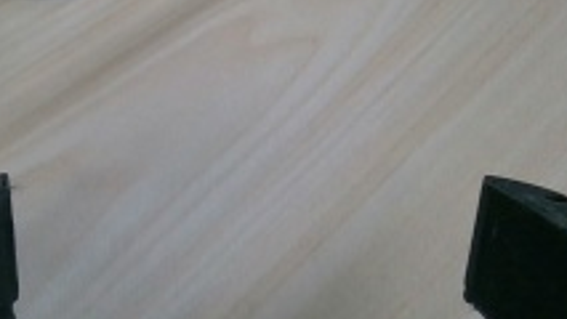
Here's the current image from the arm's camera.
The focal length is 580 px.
Q: is point (203, 75) nearer to camera compared to point (147, 264)
True or false?
A: False
Q: Judging from the image, how far is point (147, 264) from point (216, 285)? Measure in cm. Answer in a sentence.
A: The distance separating point (147, 264) and point (216, 285) is roughly 1.9 cm.
Q: In three-dimensional space, how far apart are point (366, 248) and point (203, 75)? Measure in cm. Answer in a sentence.
A: The straight-line distance between point (366, 248) and point (203, 75) is 7.1 cm.
Q: Depth reading at point (216, 285)? Measure in cm. Answer in a sentence.
A: The range from the camera to point (216, 285) is 14.6 cm.
Q: I'd like the distance from the camera to point (347, 75). Measure in cm. Answer in a sentence.
A: Measured from the camera, point (347, 75) is 18.7 cm away.
